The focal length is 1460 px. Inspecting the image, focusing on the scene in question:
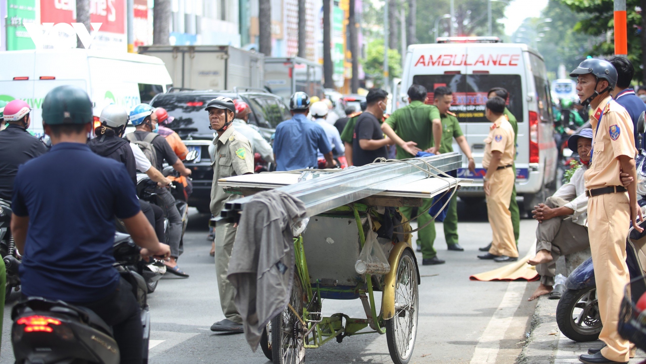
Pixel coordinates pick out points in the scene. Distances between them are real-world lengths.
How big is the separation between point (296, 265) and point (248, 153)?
323 cm

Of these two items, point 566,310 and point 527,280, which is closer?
point 566,310

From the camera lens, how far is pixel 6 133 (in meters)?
11.9

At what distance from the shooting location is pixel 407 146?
642 inches

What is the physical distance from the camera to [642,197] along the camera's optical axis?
9.87 m

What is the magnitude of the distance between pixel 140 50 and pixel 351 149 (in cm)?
2135

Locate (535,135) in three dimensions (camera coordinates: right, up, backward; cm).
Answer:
(318, 69, -2183)

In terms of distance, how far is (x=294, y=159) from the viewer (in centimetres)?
1564

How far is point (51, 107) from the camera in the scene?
18.8 feet

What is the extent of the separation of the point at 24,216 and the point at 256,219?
3.23 ft

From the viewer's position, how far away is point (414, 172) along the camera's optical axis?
1006 centimetres

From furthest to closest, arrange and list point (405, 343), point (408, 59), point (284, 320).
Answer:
point (408, 59) > point (405, 343) > point (284, 320)

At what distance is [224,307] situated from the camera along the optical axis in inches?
431

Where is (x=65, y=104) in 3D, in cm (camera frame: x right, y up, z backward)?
(-101, 30, -573)

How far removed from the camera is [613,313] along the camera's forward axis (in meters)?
8.48

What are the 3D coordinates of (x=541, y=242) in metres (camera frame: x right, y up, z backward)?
(1.84, -0.51, -12.30)

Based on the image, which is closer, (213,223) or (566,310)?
(213,223)

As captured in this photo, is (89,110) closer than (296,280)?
Yes

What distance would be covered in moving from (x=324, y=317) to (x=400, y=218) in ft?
3.19

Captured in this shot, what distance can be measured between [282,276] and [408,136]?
10.6 m

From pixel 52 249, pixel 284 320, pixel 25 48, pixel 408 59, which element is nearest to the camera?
pixel 52 249

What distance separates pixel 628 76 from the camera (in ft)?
30.6

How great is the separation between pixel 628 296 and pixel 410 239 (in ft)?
17.3
